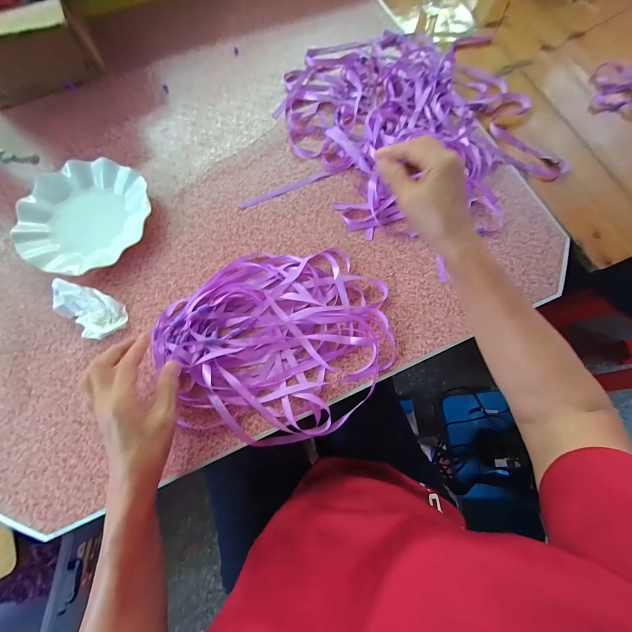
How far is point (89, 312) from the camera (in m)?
0.36
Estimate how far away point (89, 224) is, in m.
0.40
